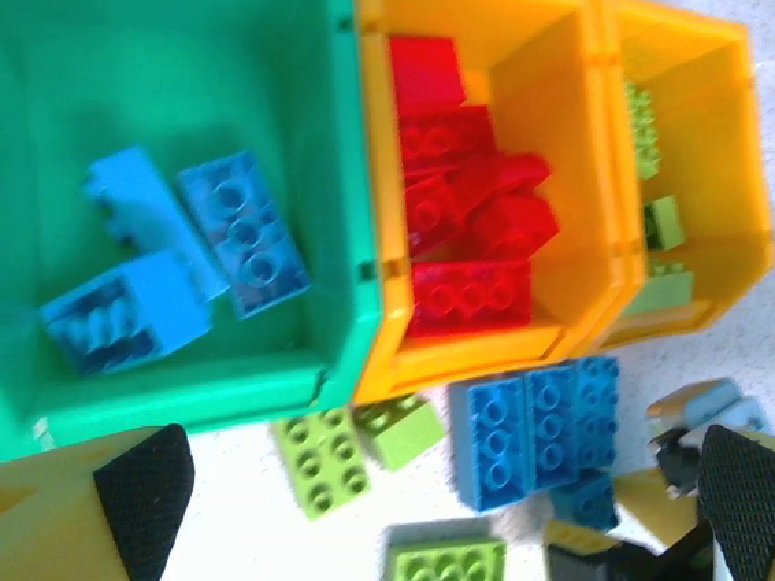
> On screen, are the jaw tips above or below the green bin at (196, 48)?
below
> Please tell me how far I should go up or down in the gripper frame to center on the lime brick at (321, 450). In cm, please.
10.6cm down
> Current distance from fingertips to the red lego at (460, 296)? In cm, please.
roughly 14.6cm
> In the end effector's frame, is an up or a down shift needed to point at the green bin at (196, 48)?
up
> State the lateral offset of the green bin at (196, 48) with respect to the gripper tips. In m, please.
0.112m left
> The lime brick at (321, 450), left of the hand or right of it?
left
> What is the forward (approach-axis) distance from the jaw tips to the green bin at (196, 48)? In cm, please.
roughly 18.2cm
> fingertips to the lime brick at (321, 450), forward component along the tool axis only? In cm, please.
roughly 10.1cm
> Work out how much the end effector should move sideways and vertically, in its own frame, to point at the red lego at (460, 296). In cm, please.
0.6cm right; 4.9cm down
